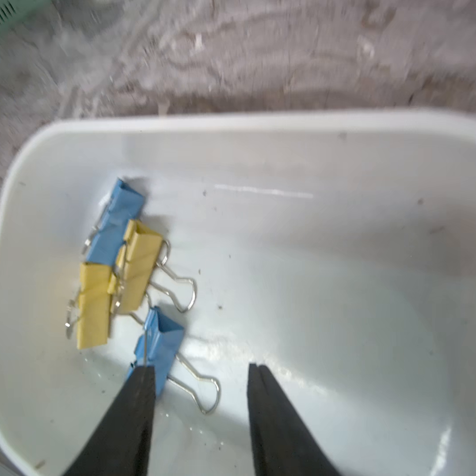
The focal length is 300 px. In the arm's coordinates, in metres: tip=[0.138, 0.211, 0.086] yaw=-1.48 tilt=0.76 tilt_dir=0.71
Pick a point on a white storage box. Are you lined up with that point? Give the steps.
White storage box: at (410, 260)
Going straight down, the gripper lands at: (272, 329)
Error right in the picture ≈ 0.063 m
Error up in the picture ≈ 0.035 m
Picture right, in the arm's axes = (cos(yaw), sin(yaw)) = (cos(-1.48), sin(-1.48)) = (0.091, -0.996)
Picture up, in the arm's axes = (-sin(yaw), cos(yaw)) = (0.996, 0.091)
Move = error right · picture right + error up · picture up = 0.063 · (0.091, -0.996) + 0.035 · (0.996, 0.091) = (0.041, -0.060) m
New position = tip + move = (0.138, 0.211) + (0.041, -0.060) = (0.179, 0.151) m
Length of the move = √(0.041² + (-0.060)²) = 0.073 m
Lined up (within 0.02 m)? 0.073 ≥ 0.02, so no
